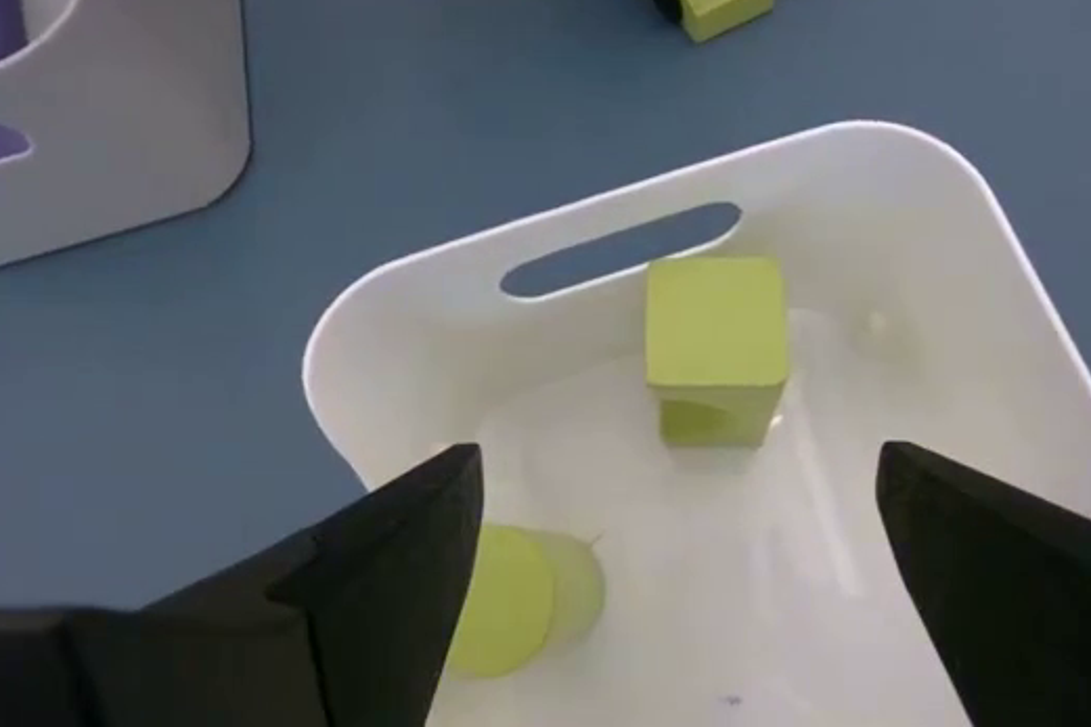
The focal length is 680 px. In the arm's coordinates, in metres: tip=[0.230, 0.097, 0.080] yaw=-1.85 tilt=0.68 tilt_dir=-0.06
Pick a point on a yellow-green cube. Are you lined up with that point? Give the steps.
Yellow-green cube: pixel (717, 346)
Spot straight below the gripper: (706, 507)
Gap right in the image ≈ 0.007 m
Gap up in the image ≈ 0.028 m
Image right, in the arm's axes = (cos(yaw), sin(yaw)) = (cos(-1.85), sin(-1.85)) = (-0.276, -0.961)
Image up, in the arm's axes = (-sin(yaw), cos(yaw)) = (0.961, -0.276)
Move = gap right * image right + gap up * image up = 0.007 * (-0.276, -0.961) + 0.028 * (0.961, -0.276) = (0.025, -0.014) m
Target = tip + move = (0.230, 0.097) + (0.025, -0.014) = (0.255, 0.083) m
Distance to move = sqrt(0.025^2 + (-0.014)^2) = 0.029 m
Lined up (within 0.02 m)? 0.029 >= 0.02, so no
